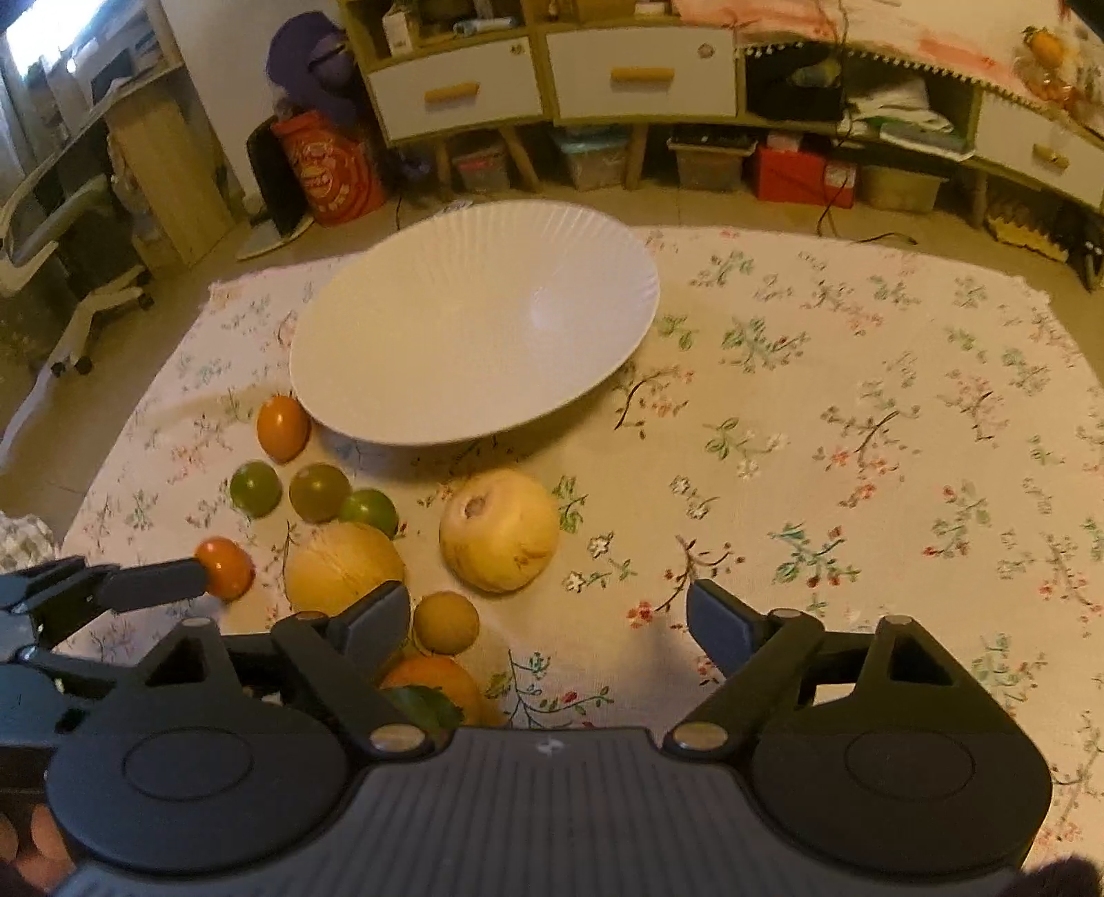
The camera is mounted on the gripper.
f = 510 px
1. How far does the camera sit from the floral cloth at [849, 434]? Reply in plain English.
Approximately 21.6cm.
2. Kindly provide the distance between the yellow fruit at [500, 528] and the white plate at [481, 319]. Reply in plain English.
Straight line: 16.7cm.
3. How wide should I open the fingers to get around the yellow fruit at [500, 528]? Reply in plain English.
Roughly 4.8cm.
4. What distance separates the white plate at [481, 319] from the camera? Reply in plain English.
That's 30.7cm.
